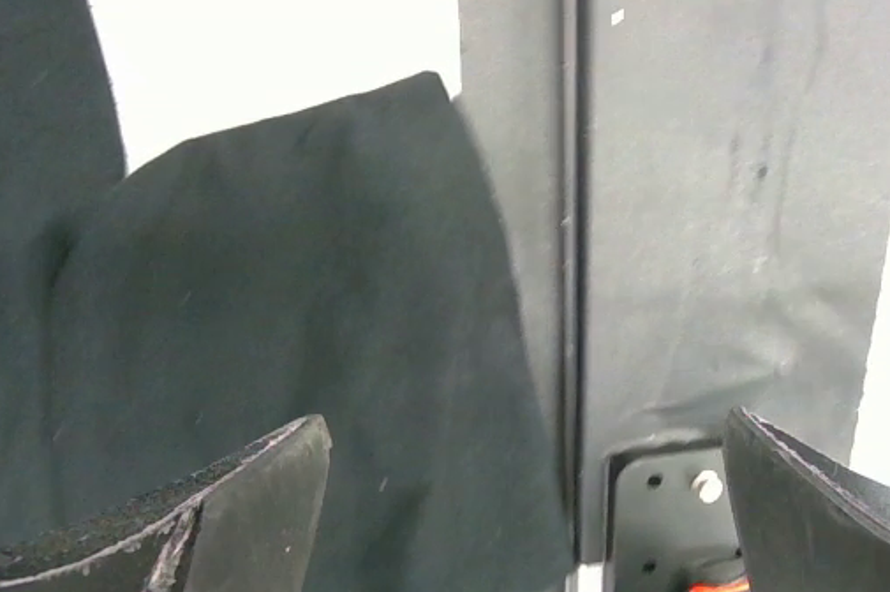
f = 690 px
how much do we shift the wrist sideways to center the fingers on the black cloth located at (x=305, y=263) left: 6.5 cm
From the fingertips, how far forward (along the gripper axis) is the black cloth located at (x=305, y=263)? 7.0 cm
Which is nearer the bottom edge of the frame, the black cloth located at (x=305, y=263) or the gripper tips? the gripper tips
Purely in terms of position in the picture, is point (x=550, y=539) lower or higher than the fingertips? lower
